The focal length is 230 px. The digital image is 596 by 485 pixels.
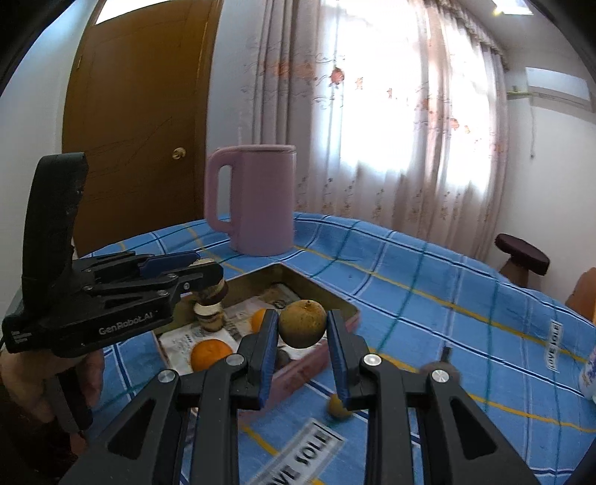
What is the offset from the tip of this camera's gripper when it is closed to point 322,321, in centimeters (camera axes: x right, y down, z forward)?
(1.0, -0.4, -1.9)

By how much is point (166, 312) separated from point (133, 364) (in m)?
0.157

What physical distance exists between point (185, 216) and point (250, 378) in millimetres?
1125

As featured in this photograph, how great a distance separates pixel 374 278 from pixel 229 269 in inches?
9.94

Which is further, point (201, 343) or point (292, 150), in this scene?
point (292, 150)

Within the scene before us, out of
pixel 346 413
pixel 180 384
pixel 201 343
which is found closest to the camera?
pixel 180 384

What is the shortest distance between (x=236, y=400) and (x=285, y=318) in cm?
5.2

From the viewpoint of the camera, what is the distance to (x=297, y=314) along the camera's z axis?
0.110 meters

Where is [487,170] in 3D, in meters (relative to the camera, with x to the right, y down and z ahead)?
(1.677, -0.774, 1.420)

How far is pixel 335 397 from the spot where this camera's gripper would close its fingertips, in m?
0.100

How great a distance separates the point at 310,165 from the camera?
1012 mm

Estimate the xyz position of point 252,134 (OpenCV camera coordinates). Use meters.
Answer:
(-0.202, -0.517, 0.858)

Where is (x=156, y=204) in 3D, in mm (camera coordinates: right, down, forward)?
(-680, -248, 904)

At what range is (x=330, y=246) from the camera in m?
0.467

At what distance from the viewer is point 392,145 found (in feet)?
3.675

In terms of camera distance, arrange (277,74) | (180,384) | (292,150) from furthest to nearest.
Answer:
(277,74) > (292,150) > (180,384)

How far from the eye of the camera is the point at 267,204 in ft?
1.361

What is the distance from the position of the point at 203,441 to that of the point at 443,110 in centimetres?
172.8

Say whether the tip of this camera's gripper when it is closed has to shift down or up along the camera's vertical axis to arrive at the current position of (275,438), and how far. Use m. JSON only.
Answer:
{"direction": "down", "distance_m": 0.115}

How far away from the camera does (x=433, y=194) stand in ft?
4.302

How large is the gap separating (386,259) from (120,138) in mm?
1126

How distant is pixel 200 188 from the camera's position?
0.999m

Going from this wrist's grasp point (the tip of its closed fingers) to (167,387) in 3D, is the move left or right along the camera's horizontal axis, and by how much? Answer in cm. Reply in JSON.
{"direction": "left", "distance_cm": 4.5}

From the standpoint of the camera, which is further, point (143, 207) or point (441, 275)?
point (143, 207)

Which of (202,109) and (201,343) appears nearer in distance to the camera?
(201,343)

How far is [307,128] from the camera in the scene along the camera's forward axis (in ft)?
3.047

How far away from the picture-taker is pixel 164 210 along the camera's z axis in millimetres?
941
